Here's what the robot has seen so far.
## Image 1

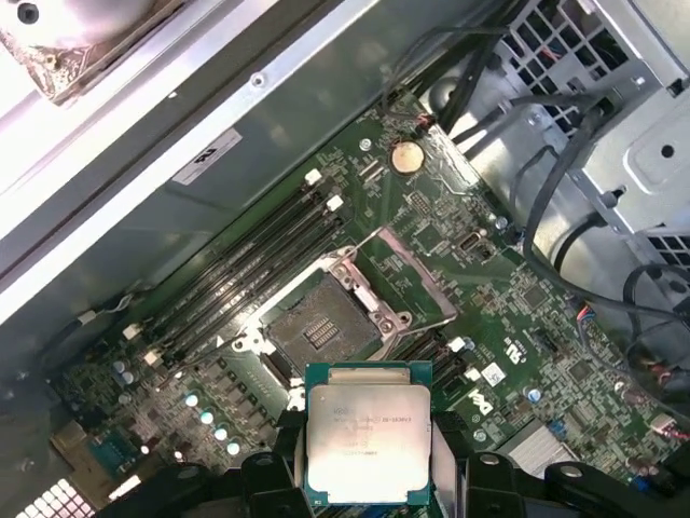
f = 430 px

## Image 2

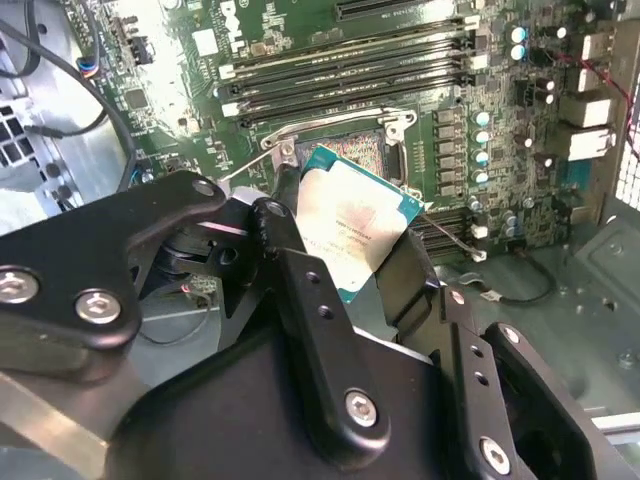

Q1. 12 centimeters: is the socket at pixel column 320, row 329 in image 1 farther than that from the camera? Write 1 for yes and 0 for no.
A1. 1

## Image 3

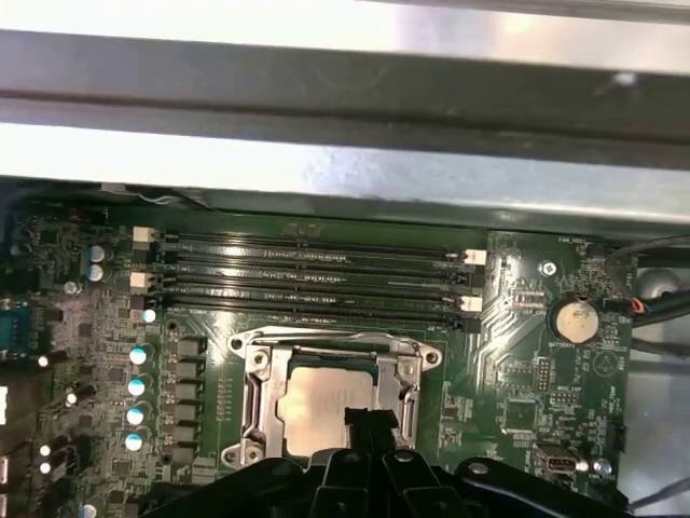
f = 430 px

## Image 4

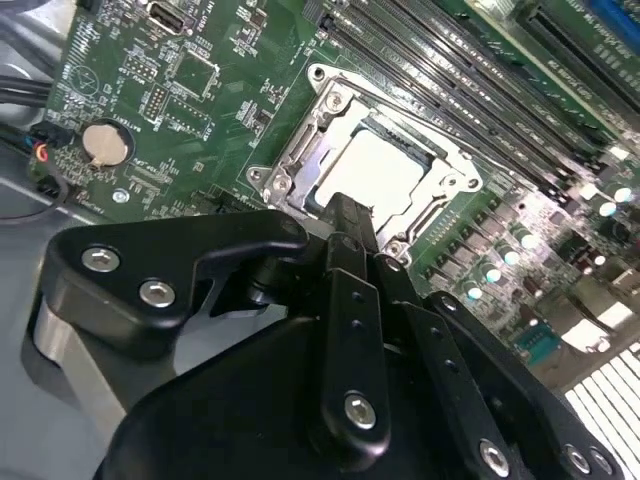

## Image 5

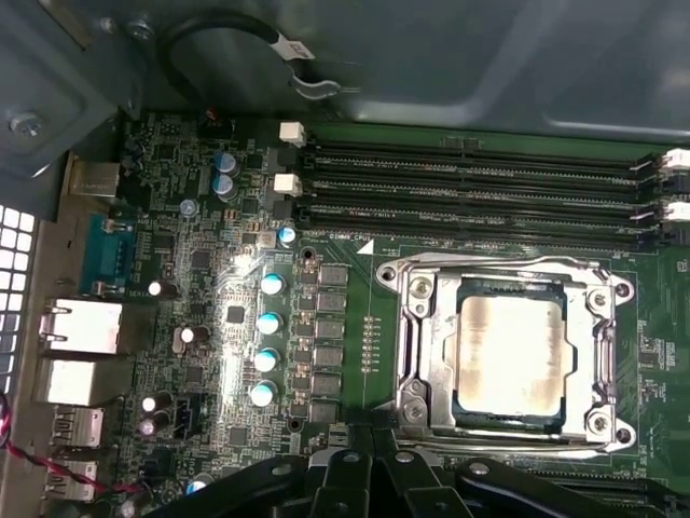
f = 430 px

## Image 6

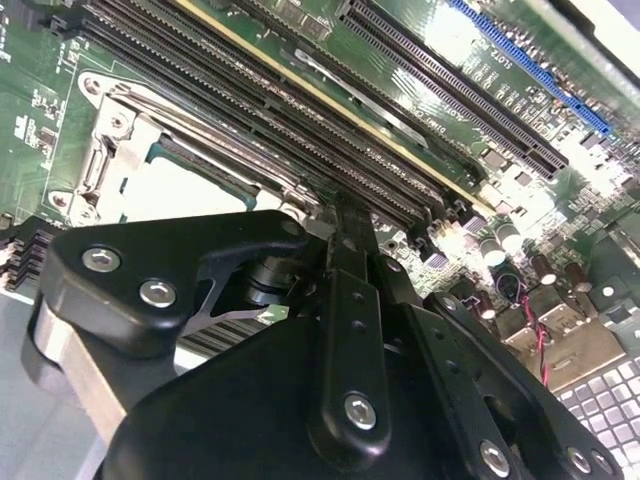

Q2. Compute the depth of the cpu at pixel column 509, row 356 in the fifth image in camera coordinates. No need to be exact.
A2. 16 centimeters from the camera.

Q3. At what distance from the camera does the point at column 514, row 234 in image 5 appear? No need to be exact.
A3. I'd estimate 17 centimeters.

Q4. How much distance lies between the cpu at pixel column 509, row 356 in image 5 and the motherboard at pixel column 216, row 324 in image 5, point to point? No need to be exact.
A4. ~11 centimeters

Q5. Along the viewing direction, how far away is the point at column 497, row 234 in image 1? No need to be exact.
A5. 28 centimeters, roughly.

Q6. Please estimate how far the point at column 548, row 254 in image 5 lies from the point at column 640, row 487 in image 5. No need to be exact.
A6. 9 centimeters or so.

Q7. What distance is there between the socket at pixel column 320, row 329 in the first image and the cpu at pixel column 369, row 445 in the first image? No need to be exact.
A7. Around 14 centimeters.

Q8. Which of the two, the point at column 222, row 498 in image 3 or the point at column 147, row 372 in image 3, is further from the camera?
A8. The point at column 147, row 372 in image 3 is the farther one.

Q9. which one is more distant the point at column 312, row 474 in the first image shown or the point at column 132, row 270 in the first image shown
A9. I think the point at column 132, row 270 in the first image shown.

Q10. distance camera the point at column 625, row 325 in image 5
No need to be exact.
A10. Close to 17 centimeters.

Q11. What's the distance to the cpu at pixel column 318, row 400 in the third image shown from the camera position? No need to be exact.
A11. The depth is 20 centimeters.

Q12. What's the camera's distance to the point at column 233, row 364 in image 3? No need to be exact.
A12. Somewhere near 21 centimeters.

